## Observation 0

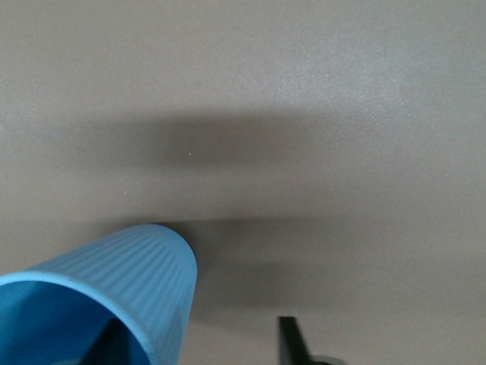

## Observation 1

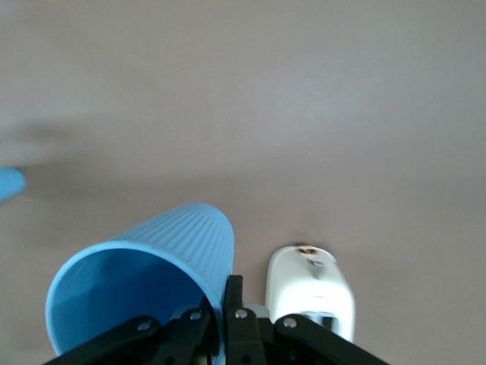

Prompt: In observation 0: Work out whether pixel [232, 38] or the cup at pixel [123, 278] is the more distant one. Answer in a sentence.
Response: I think pixel [232, 38].

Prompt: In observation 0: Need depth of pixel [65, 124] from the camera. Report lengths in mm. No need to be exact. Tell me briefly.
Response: Close to 225 millimetres.

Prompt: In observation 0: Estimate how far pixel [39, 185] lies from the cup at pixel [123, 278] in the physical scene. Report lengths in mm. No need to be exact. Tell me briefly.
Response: Just about 138 millimetres.

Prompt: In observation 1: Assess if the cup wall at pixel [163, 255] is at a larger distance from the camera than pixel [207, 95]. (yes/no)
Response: No.

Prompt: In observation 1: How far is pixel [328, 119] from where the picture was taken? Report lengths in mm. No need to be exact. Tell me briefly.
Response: Somewhere near 588 millimetres.

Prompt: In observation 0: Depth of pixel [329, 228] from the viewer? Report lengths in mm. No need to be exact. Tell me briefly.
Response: 220 millimetres or so.

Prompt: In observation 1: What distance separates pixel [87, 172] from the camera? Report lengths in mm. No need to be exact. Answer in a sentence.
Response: It's 638 millimetres away.

